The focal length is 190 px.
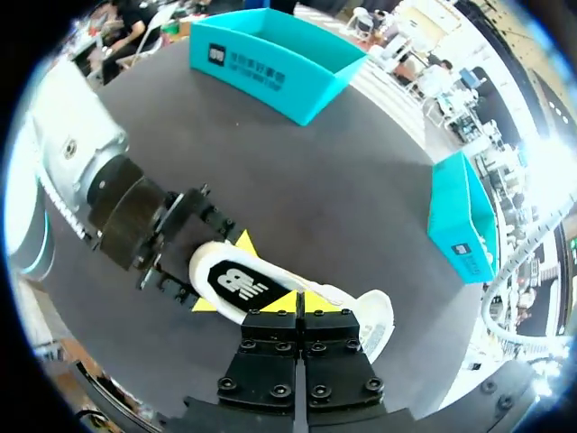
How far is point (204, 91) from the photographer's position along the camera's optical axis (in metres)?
0.30

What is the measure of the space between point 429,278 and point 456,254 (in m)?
0.13

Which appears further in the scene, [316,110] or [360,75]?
[360,75]

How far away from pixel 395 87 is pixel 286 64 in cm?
364.2

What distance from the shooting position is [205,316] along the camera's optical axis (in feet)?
0.72

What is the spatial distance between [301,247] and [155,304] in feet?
0.81

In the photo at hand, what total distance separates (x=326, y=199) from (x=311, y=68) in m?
0.24

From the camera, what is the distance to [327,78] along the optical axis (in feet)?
0.80

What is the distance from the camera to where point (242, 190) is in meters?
0.29

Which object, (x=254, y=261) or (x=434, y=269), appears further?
(x=434, y=269)

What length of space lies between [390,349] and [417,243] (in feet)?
0.86

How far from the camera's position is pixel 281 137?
337 mm

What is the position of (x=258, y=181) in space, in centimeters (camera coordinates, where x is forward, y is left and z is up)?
(29.9, 7.0, 6.5)

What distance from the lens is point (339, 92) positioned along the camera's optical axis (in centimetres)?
43.6

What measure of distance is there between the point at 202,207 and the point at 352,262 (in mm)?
259

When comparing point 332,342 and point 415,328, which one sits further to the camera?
point 415,328

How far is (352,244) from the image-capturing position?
334 millimetres

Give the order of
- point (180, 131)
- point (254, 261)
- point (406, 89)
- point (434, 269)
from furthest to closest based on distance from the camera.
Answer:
point (406, 89), point (434, 269), point (180, 131), point (254, 261)

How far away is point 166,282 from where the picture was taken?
0.15m

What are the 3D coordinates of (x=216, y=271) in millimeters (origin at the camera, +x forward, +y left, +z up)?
(205, 100, -59)

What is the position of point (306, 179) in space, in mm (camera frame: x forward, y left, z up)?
(332, -9, 75)

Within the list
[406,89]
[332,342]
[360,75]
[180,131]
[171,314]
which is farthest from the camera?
[406,89]

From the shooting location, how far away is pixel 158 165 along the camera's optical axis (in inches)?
9.48
